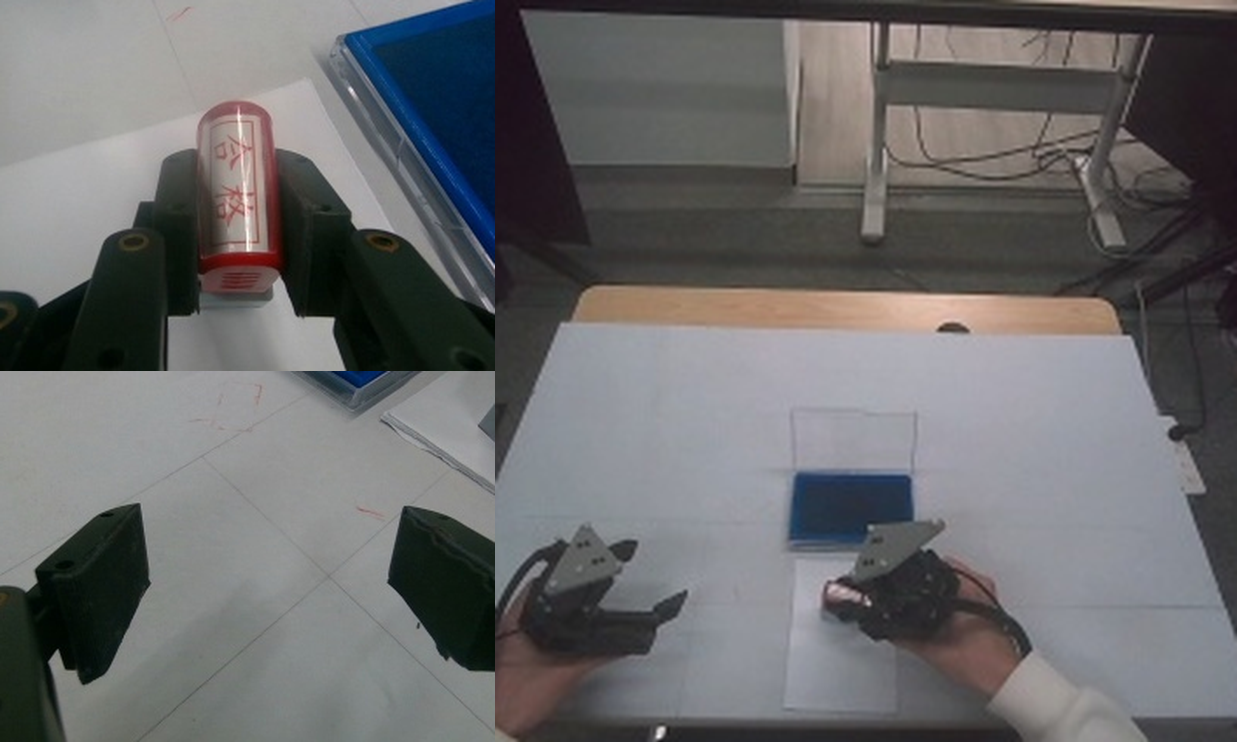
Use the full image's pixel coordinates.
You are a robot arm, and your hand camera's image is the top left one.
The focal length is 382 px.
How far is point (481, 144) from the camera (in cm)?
13.4
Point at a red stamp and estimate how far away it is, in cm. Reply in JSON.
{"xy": [238, 191], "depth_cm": 7.9}
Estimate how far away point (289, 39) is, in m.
0.18
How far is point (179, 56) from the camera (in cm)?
17.1
